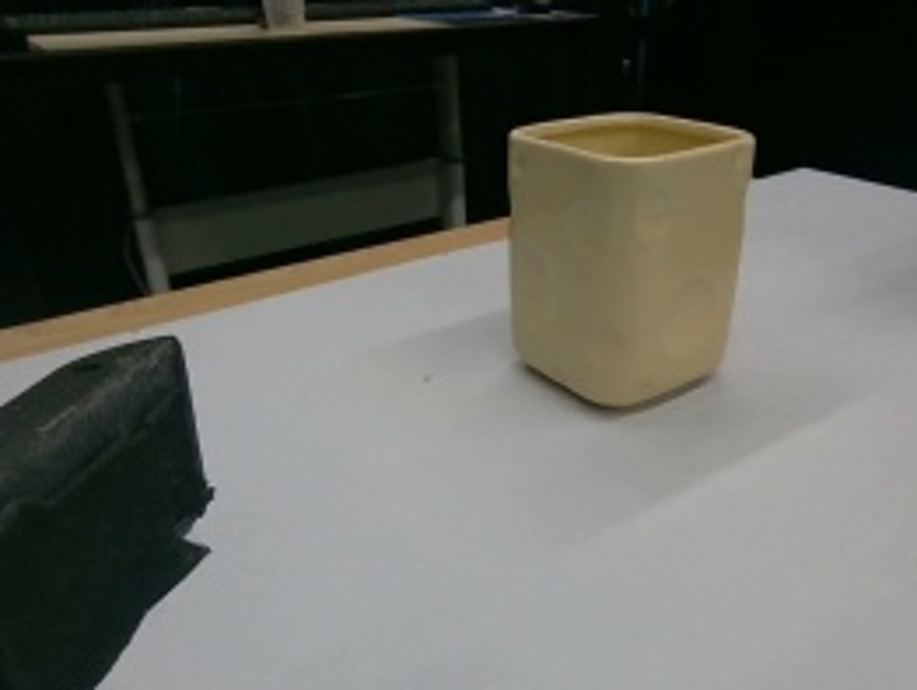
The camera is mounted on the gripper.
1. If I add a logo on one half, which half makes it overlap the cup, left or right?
Right.
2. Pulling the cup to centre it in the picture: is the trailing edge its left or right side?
Right.
